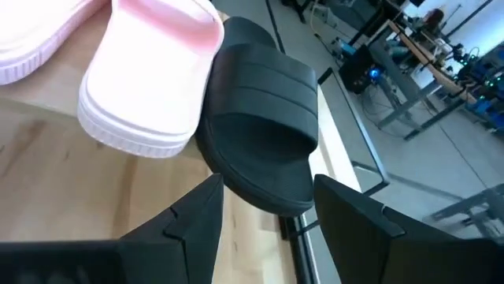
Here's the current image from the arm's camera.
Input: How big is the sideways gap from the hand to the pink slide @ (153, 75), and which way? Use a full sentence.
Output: The lateral move that lines the hand up with the pink slide @ (153, 75) is 8.3 cm left.
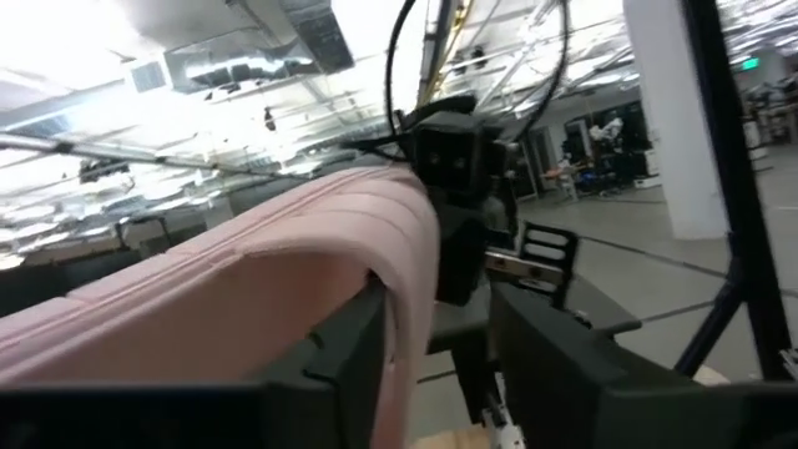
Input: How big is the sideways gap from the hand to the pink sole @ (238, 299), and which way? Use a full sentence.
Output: The lateral move that lines the hand up with the pink sole @ (238, 299) is 6.7 cm left.
